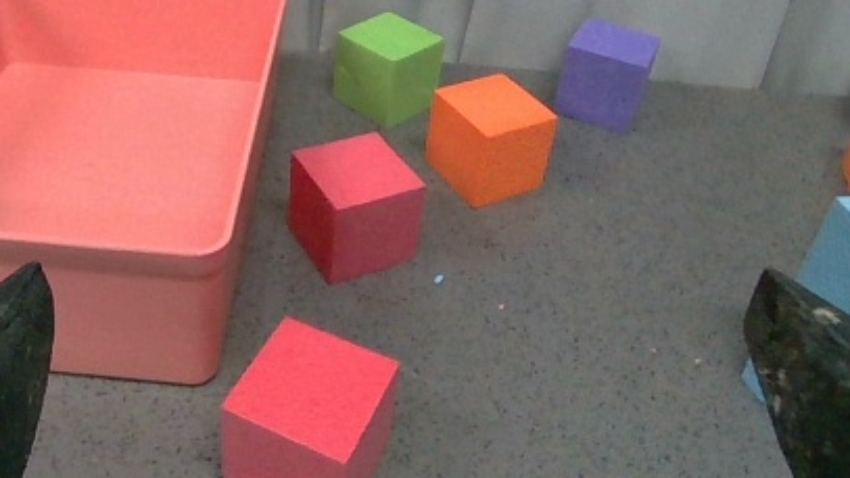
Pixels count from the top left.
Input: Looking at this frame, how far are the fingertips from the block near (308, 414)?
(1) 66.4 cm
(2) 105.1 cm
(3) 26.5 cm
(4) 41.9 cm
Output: (3) 26.5 cm
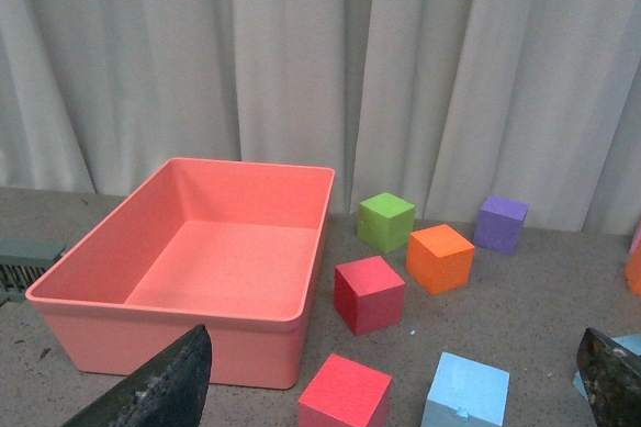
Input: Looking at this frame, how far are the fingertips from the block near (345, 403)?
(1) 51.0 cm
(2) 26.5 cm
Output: (2) 26.5 cm
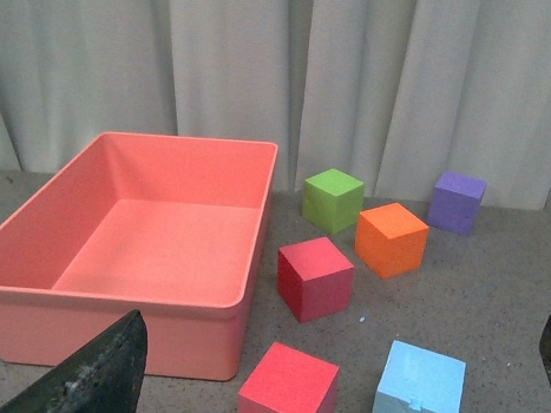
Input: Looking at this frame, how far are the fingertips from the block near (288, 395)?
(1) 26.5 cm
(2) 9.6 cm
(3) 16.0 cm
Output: (1) 26.5 cm
